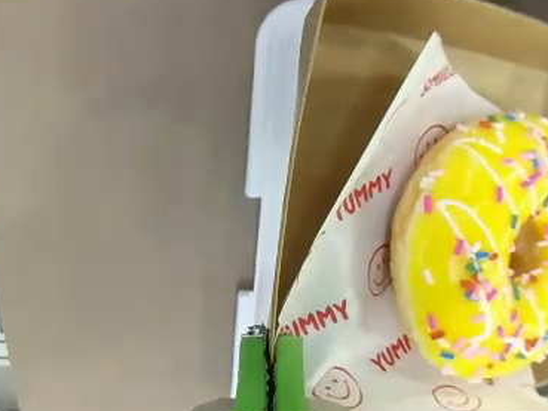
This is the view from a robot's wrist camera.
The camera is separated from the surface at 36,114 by 0.461 m.
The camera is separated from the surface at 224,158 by 0.497 m.
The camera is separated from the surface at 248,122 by 0.489 m.
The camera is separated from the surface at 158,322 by 0.547 m.
